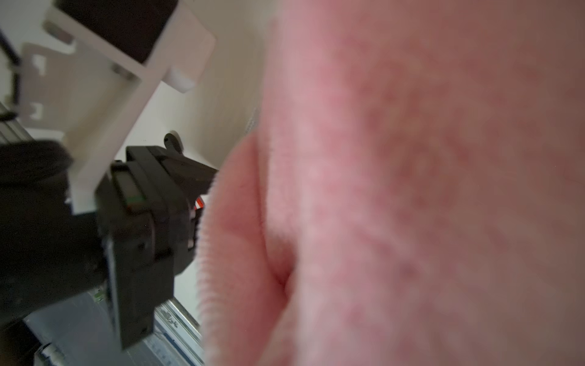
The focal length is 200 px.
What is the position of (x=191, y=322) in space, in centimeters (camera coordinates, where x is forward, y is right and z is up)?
(26.8, -13.2, -17.2)

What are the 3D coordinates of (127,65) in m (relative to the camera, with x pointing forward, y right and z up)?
(0.086, -0.070, 0.046)

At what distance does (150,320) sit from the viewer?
103 mm

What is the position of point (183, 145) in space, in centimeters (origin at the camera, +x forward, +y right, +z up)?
(18.2, -9.7, 3.0)

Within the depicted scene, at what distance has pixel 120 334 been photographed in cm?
9.6

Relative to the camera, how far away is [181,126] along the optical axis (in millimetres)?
177

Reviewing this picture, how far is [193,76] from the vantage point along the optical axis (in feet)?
0.341

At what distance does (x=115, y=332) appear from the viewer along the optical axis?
9.8 centimetres

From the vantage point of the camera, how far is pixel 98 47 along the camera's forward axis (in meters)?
0.080

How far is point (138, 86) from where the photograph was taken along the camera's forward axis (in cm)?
9.1

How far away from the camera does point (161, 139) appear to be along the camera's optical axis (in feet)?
0.629

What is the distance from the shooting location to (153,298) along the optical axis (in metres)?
0.102
